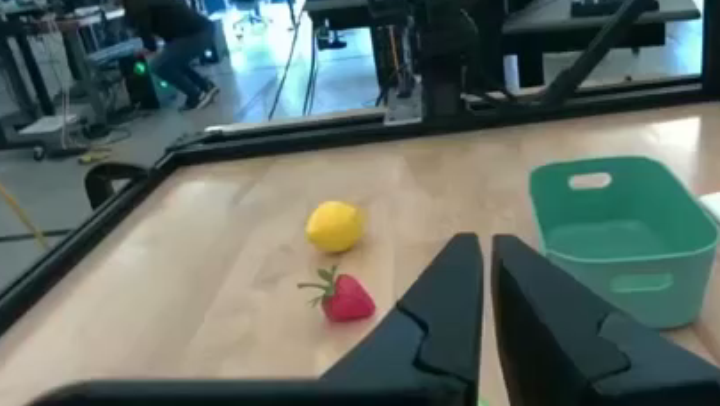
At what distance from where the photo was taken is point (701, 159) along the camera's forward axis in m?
0.536

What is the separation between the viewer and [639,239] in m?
0.414

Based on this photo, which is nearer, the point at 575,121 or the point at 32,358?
the point at 32,358

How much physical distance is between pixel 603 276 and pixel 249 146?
55.5cm

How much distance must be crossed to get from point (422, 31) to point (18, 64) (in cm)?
396.1

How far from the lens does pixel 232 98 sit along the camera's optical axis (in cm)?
387.6

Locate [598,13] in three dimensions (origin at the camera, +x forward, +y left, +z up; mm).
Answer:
(970, -428, 341)

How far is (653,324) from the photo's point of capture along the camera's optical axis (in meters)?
0.313

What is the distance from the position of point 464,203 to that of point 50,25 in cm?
392.1

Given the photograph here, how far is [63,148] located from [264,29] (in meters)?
1.644

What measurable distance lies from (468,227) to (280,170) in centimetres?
29.4

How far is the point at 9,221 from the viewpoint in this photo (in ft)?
9.941

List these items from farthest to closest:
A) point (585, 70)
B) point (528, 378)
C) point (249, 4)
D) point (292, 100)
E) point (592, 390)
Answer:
point (249, 4), point (292, 100), point (585, 70), point (528, 378), point (592, 390)

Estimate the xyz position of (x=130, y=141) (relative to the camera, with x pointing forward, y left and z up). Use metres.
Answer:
(3.687, 1.377, 0.381)

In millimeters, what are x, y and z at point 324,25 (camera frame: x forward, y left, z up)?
(1222, 73, 377)

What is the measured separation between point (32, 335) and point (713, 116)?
0.714m

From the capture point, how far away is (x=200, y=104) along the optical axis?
399.5 cm

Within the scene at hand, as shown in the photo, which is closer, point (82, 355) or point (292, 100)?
point (82, 355)

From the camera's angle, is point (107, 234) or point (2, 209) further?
point (2, 209)

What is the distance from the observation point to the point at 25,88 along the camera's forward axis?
389.3 cm

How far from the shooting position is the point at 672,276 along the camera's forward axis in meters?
0.293

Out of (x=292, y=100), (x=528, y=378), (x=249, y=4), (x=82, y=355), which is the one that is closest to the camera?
(x=528, y=378)

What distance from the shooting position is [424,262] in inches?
18.13
